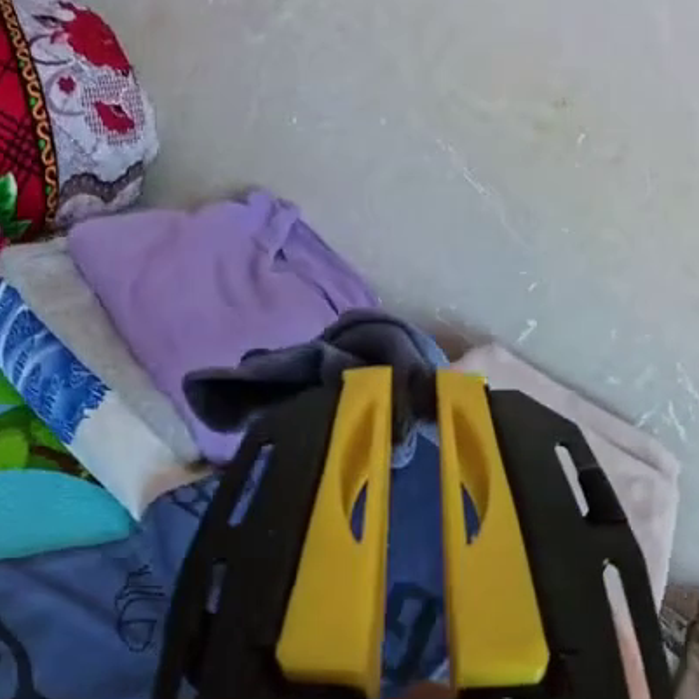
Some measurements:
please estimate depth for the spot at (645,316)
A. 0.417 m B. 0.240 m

A

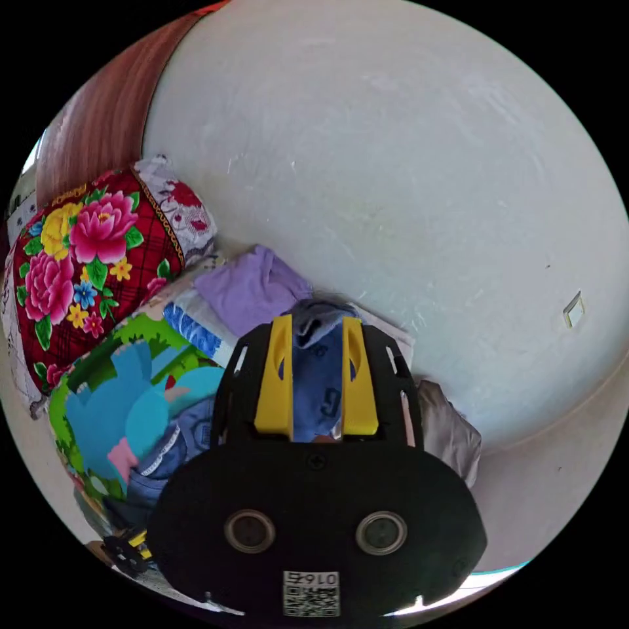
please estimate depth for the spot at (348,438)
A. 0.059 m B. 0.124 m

A

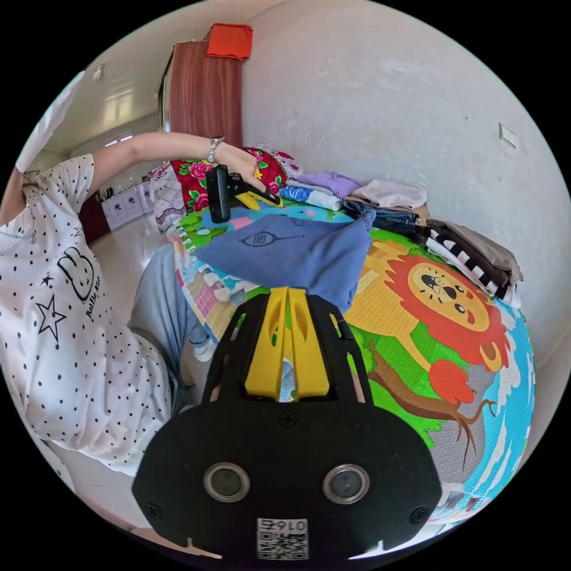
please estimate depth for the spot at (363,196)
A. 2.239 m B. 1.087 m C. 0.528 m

C

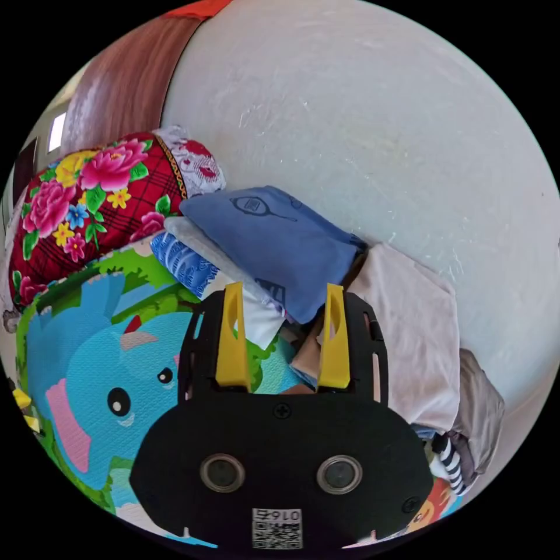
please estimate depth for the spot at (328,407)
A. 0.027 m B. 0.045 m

B

